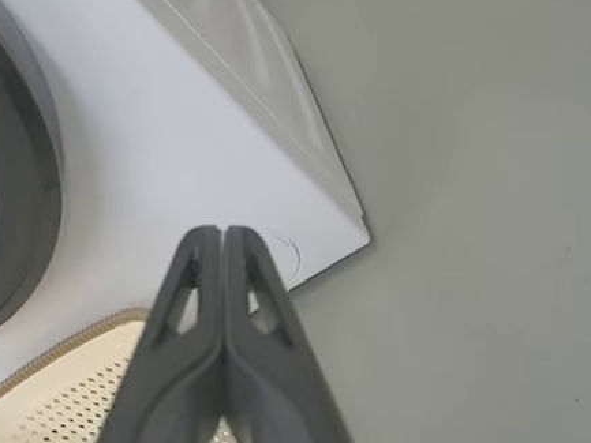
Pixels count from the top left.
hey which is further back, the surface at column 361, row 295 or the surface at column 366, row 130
surface at column 366, row 130
